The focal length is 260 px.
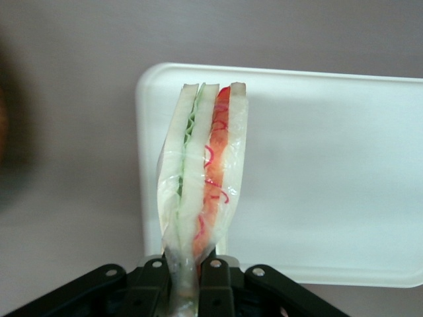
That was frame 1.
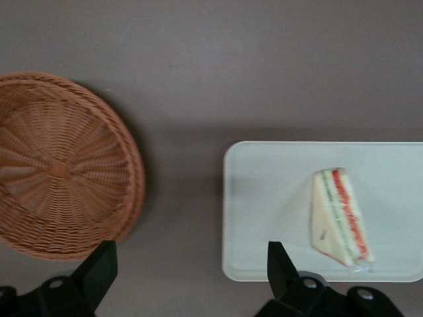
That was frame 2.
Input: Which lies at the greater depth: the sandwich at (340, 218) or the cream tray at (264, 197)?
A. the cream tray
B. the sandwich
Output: A
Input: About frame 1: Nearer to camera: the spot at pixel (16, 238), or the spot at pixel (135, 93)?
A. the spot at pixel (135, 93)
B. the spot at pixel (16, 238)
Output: A
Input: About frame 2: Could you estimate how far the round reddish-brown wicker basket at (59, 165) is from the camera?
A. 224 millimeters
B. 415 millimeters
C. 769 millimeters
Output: B
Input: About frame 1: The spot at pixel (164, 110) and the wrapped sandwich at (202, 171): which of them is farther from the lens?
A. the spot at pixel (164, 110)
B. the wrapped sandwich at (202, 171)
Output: A
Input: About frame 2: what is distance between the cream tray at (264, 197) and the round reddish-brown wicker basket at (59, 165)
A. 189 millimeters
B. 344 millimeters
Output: B
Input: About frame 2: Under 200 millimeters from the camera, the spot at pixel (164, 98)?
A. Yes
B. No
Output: B
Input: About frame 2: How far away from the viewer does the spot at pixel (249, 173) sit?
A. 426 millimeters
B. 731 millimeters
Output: A
